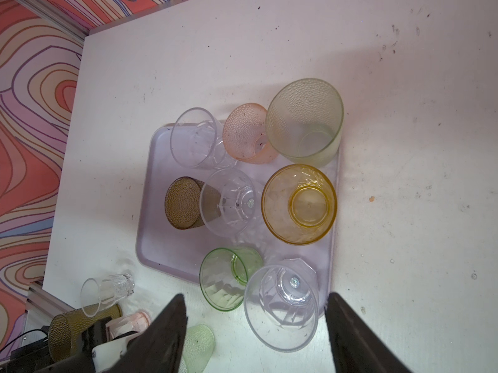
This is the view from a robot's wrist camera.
Question: does the lilac tray @ (x=172, y=250) fall within 50cm of gripper tips
Yes or no?
Answer: Yes

